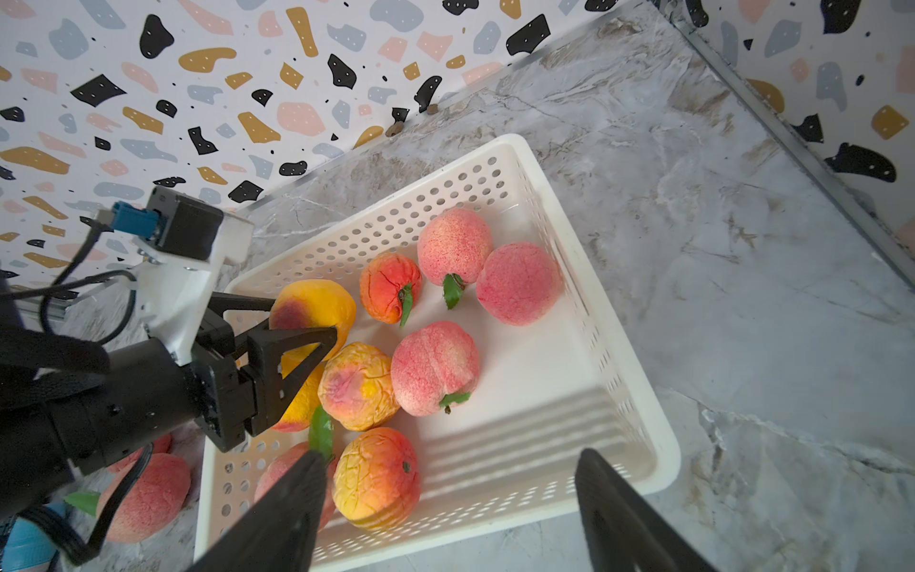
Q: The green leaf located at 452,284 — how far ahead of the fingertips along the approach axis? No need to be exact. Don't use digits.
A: Twenty-one centimetres
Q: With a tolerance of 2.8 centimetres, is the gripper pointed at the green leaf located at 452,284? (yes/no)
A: No
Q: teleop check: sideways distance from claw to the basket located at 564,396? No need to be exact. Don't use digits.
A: Nine centimetres to the right
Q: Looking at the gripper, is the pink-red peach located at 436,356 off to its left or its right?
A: Left
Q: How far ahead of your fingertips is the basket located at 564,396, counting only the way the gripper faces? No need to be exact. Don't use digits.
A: Fourteen centimetres
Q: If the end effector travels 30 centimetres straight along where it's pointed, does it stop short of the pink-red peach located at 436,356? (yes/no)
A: No
